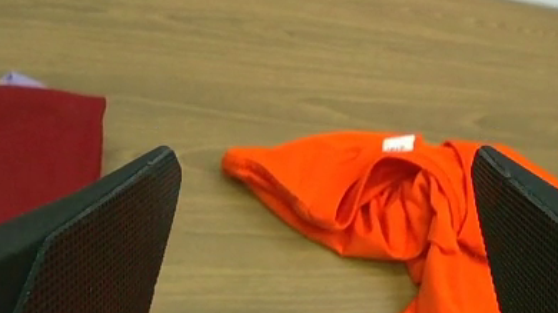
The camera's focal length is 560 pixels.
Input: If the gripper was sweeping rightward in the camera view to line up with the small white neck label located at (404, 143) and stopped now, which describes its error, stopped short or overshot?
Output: Stopped short
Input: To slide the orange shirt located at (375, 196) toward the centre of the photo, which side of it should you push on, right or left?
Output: Right
